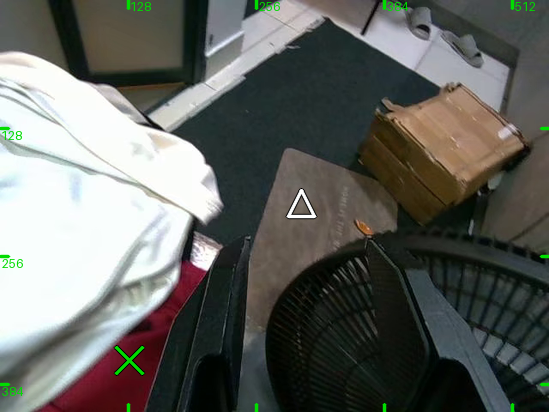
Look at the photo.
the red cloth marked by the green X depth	17.9 centimeters
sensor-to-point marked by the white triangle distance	89.6 centimeters
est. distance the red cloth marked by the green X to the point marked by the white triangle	73.5 centimeters
